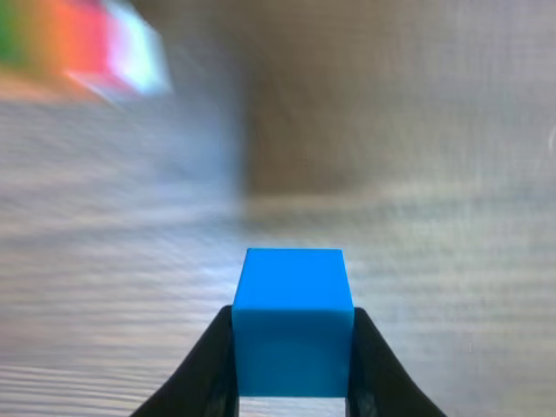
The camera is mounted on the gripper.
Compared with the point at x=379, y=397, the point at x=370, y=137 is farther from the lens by 0.107 meters.
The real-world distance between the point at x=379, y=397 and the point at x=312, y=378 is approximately 0.021 meters.
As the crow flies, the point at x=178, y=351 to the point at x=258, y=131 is 0.129 meters.
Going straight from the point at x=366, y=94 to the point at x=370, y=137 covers 0.019 meters.
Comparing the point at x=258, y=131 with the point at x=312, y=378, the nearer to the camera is the point at x=312, y=378.
